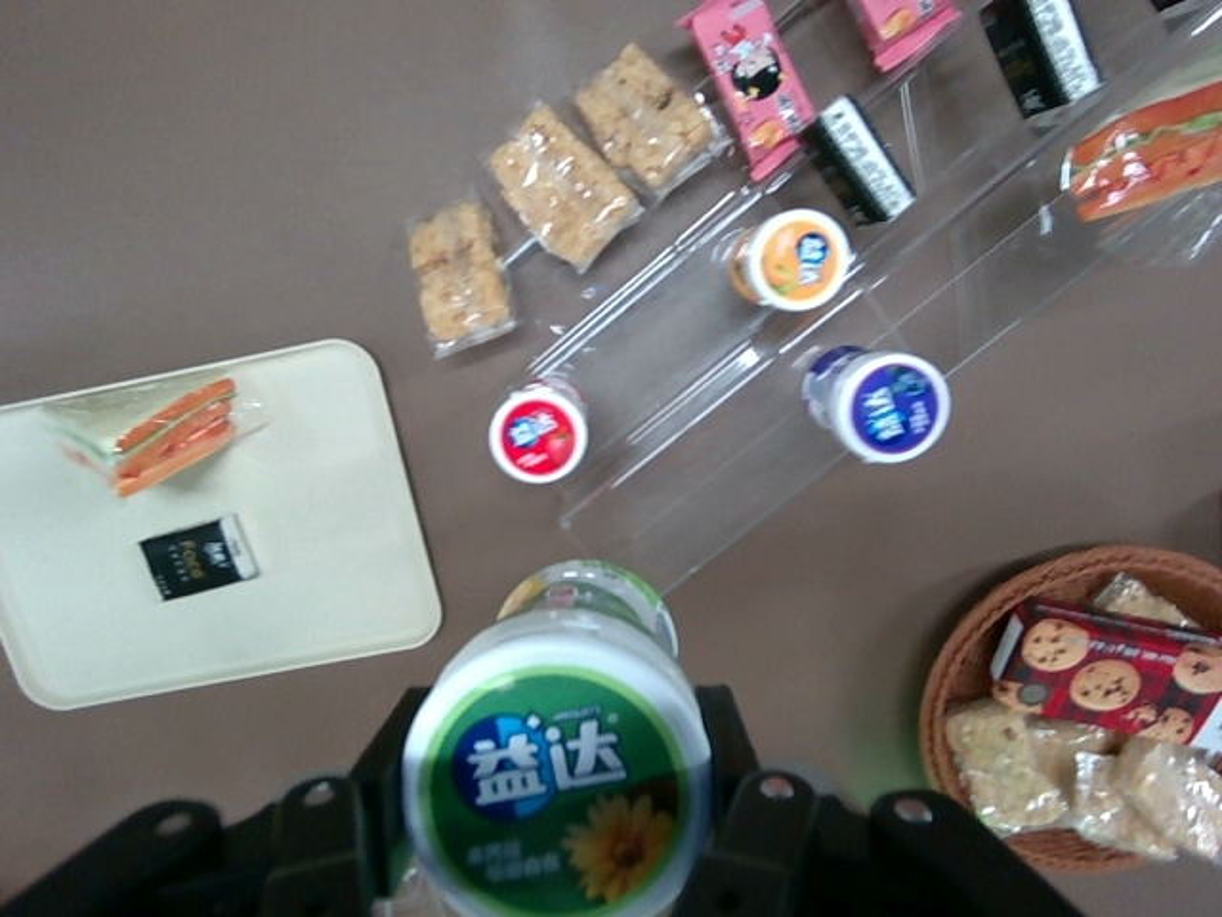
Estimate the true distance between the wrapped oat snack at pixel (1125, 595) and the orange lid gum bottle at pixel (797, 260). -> 16.3 inches
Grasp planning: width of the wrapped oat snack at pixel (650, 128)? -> 2.7 inches
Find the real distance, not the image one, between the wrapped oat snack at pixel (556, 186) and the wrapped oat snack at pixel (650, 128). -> 3.0 inches
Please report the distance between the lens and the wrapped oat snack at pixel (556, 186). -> 20.7 inches
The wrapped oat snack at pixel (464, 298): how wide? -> 2.4 inches
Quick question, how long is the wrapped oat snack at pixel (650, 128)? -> 4.0 inches
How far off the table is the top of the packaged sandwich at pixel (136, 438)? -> 4.2 inches
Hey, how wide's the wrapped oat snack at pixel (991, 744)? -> 2.4 inches
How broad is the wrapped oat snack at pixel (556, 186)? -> 2.8 inches
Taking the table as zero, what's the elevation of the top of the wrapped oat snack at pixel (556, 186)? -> 2.2 inches
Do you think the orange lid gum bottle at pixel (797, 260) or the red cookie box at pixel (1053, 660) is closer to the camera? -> the orange lid gum bottle
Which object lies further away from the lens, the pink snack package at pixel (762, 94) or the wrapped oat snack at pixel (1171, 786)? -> the wrapped oat snack
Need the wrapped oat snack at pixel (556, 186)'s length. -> 4.2 inches
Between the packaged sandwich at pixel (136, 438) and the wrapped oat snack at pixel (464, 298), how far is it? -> 9.8 inches
